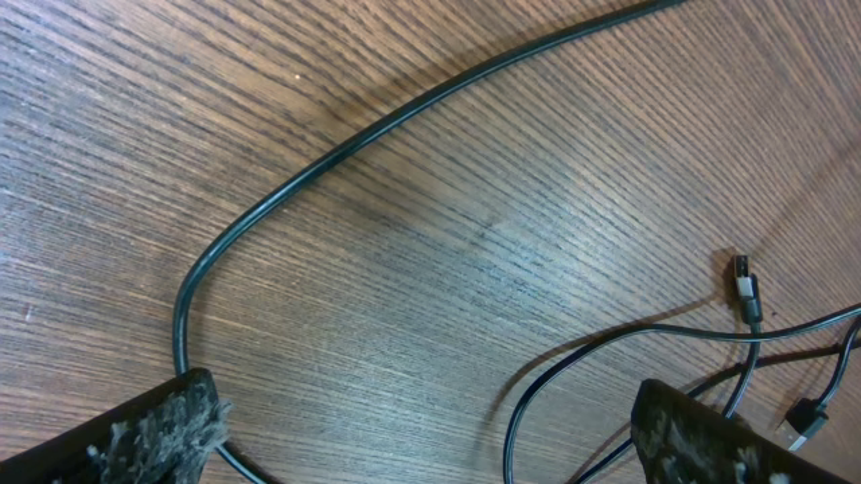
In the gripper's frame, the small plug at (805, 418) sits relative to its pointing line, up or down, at 0.124 metres down.
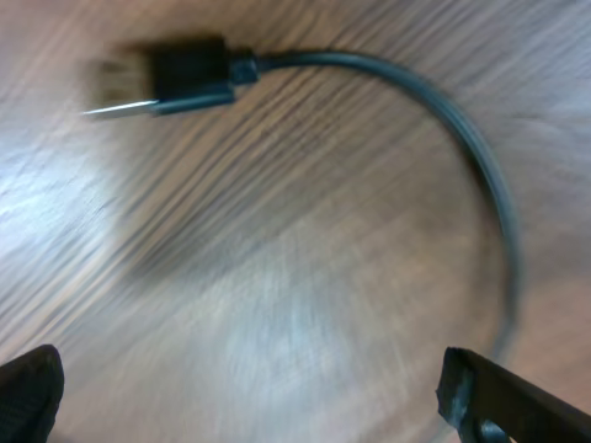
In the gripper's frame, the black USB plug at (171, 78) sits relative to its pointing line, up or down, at 0.063 metres up.
